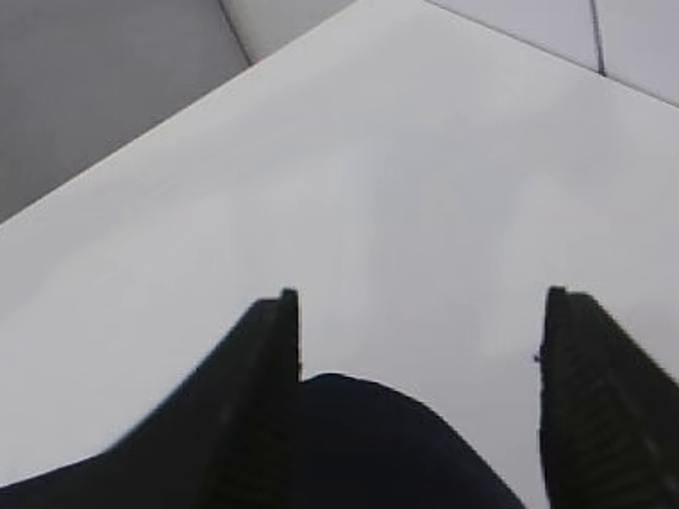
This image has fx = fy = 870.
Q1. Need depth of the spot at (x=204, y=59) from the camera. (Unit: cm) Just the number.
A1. 122.1

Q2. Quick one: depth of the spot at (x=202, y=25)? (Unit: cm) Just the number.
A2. 119.5

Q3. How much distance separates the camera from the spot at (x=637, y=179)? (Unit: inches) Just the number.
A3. 20.6

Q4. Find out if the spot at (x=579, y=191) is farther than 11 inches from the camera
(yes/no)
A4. Yes

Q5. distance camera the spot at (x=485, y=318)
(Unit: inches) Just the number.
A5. 19.2

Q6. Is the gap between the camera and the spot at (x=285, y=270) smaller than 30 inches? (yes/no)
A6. Yes

